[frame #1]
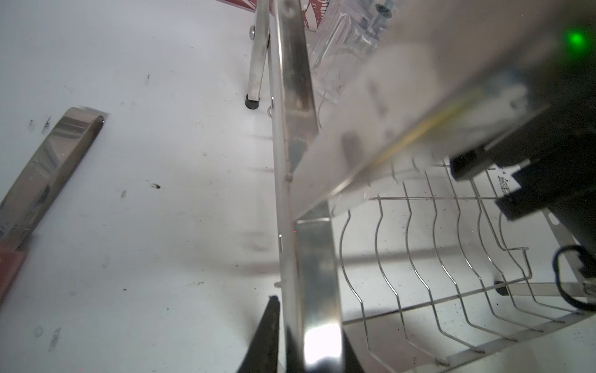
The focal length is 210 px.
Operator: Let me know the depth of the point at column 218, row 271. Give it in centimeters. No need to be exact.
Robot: It's about 18 cm away.
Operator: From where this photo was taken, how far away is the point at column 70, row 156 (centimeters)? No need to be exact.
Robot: Around 16 cm.
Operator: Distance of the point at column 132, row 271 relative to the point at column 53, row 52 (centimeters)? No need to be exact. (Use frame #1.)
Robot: approx 21 cm
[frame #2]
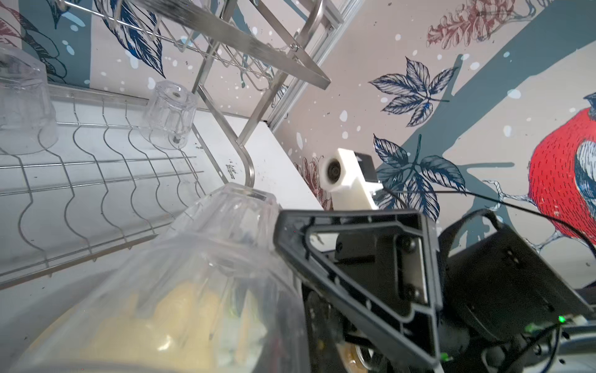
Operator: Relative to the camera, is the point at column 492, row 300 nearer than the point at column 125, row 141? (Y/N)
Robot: Y
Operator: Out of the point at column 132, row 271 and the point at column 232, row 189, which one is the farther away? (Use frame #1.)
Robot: the point at column 232, row 189
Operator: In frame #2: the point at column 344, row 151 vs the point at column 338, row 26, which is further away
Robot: The farther one is the point at column 338, row 26.
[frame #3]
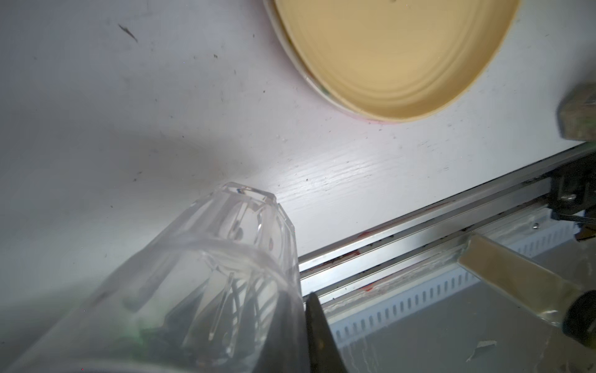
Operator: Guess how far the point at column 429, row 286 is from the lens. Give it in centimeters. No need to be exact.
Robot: I'd say 27 cm.
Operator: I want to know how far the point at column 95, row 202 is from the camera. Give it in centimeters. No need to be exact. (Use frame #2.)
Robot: I'd estimate 32 cm.
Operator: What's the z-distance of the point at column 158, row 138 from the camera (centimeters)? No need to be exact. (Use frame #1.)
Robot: Looks like 20 cm.
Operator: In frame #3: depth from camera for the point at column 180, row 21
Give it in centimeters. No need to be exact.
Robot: 14 cm, roughly.
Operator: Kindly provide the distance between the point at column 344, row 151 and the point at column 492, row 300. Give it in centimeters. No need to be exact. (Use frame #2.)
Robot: Estimated: 14 cm.
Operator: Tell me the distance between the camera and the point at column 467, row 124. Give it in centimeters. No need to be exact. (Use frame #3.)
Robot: I'd estimate 22 cm.
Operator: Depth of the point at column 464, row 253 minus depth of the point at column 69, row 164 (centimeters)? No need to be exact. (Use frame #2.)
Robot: -17 cm, approximately.
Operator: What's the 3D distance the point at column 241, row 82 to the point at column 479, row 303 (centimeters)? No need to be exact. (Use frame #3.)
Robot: Just about 41 cm.
